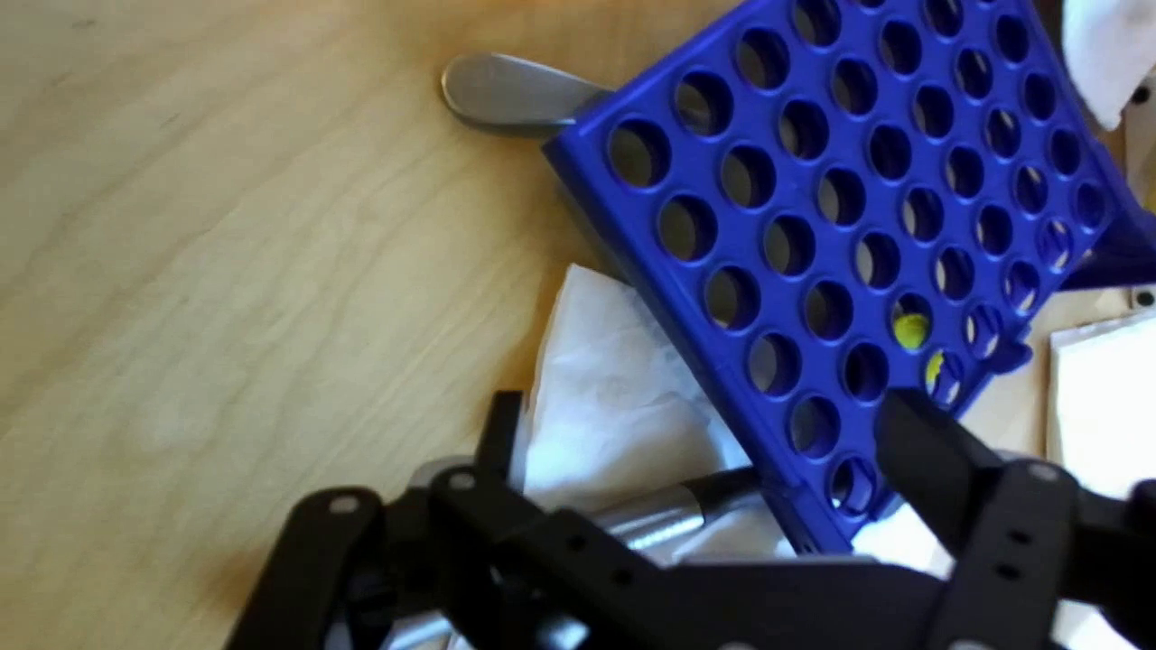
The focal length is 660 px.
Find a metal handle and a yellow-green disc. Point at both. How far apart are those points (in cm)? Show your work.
Metal handle: at (515, 90), depth ≈ 24.2 cm
Yellow-green disc: at (911, 331), depth ≈ 28.7 cm
Offset across the image ≈ 18.9 cm
Depth offset = 28.7 − 24.2 = 4.5 cm
Distance = √(offset across the image² + depth offset²) = √(18.9² + 4.5²) = 19.4 cm
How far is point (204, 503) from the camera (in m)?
0.216
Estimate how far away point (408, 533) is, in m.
0.110
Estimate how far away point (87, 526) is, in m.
0.203
